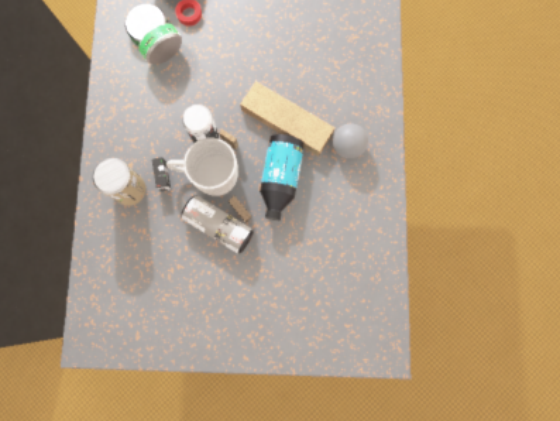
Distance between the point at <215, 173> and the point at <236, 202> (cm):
8
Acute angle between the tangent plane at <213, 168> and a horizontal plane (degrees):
0
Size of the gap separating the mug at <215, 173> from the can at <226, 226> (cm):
1
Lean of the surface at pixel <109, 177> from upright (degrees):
90
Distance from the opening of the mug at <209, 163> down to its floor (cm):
9
